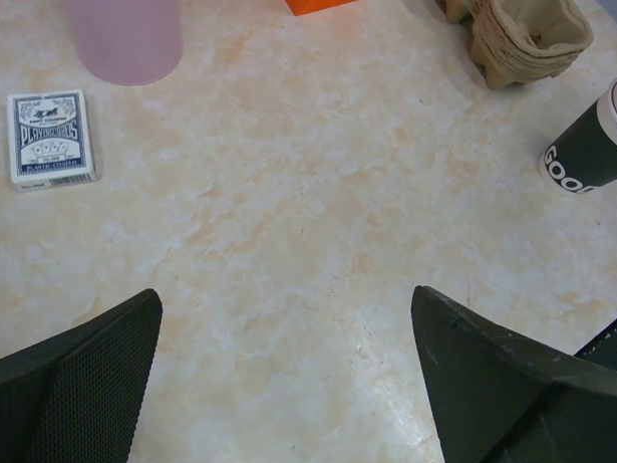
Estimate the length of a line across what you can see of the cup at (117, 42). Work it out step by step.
Physical span: about 9.9 cm
Edge pixels: (75, 42), (182, 42)
Span in the image = 182 - 75 = 107 px
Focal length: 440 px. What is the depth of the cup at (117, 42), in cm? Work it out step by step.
Depth = focal length * physical span / span in the image = 440 * 9.9 / 107 = 40.7 cm
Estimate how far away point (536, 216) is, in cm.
46.2
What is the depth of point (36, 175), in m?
0.36
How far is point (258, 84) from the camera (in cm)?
46.3
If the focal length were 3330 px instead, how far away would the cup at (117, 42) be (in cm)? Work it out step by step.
Depth = focal length * physical span / span in the image = 3330 * 9.9 / 107 = 308.1 cm
